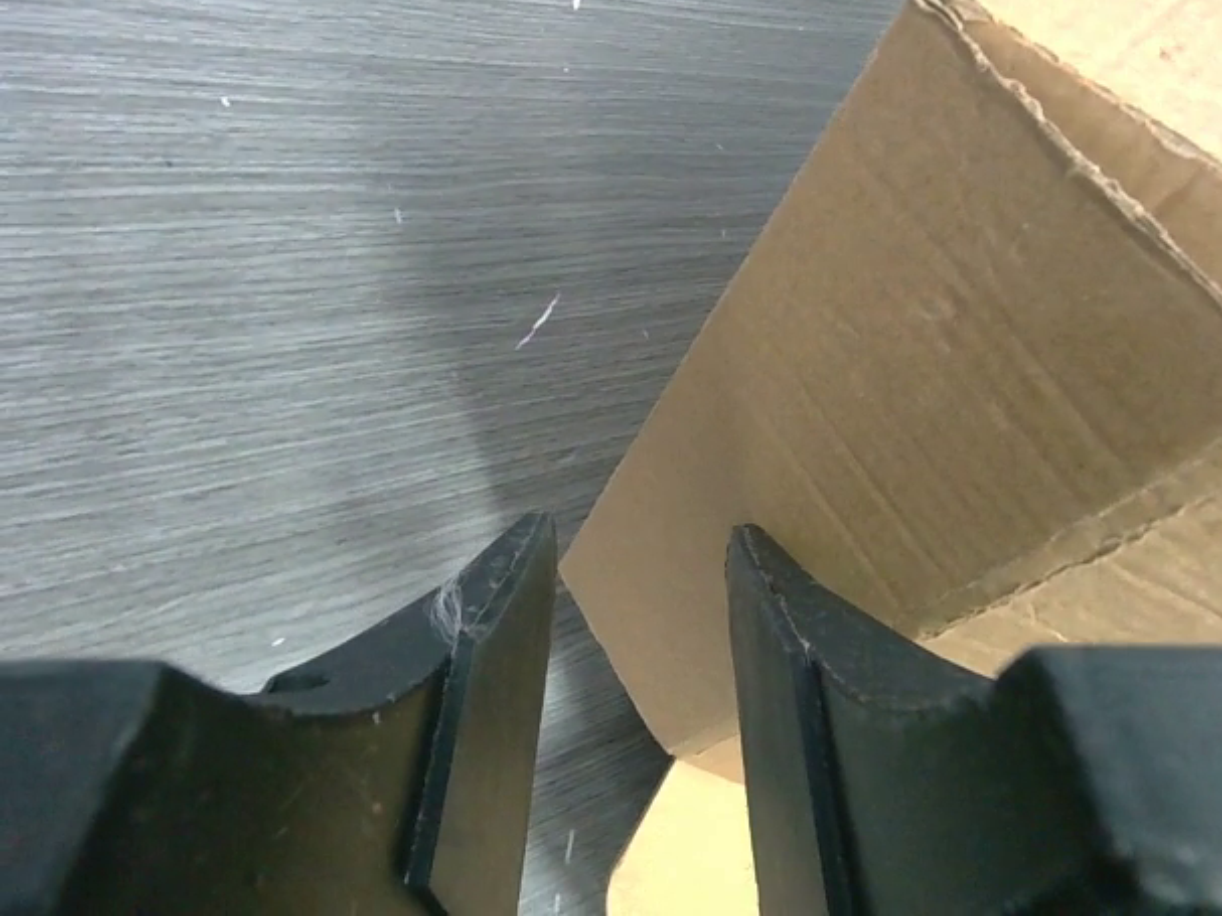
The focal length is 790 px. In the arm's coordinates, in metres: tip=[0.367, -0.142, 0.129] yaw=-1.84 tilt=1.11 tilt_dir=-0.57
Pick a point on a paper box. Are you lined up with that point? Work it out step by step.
Paper box: pixel (987, 373)
Spot straight below the gripper: (448, 534)
Error right in the image ≈ 0.016 m
Error up in the image ≈ 0.019 m
Image right, in the arm's axes = (cos(yaw), sin(yaw)) = (cos(-1.84), sin(-1.84)) = (-0.266, -0.964)
Image up, in the arm's axes = (-sin(yaw), cos(yaw)) = (0.964, -0.266)
Move = error right * image right + error up * image up = 0.016 * (-0.266, -0.964) + 0.019 * (0.964, -0.266) = (0.014, -0.020) m
New position = tip + move = (0.367, -0.142) + (0.014, -0.020) = (0.381, -0.162) m
Distance to move = sqrt(0.014^2 + (-0.020)^2) = 0.024 m
Lined up (within 0.02 m)? 0.024 >= 0.02, so no
